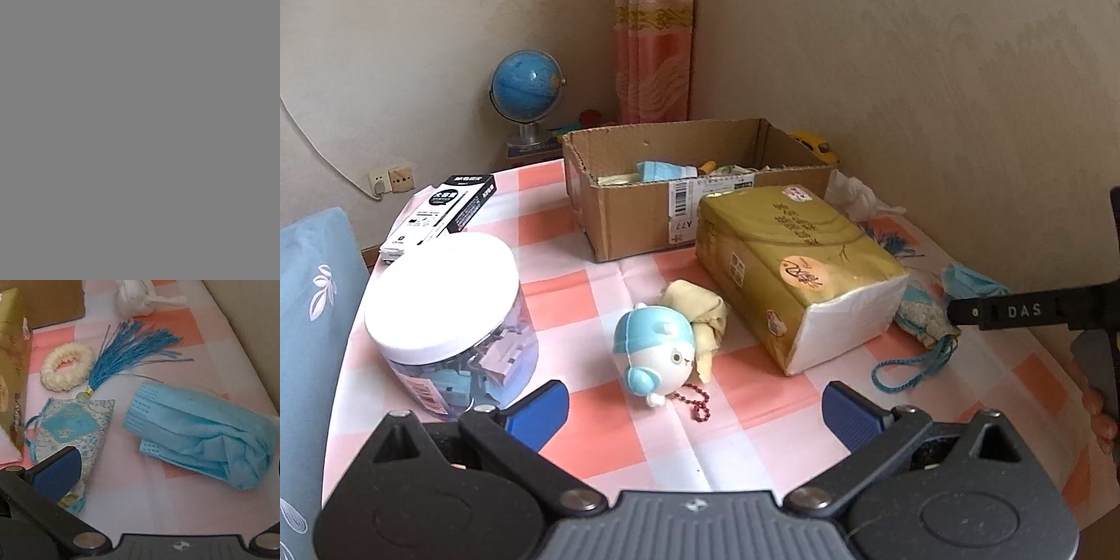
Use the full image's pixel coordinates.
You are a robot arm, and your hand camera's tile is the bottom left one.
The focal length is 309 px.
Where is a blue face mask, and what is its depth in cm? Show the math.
Location: (204, 432)
Opposite edges: (127, 409), (272, 457)
Apparent size = sqrt((272 - 127)^2 + (457 - 409)^2) = 153 px
True size: about 8.2 cm
Depth = focal length * true size / apparent size = 309 * 8.2 / 153 = 16.6 cm
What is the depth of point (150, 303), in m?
0.270
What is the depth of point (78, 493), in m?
0.156
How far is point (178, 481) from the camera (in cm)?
16.9
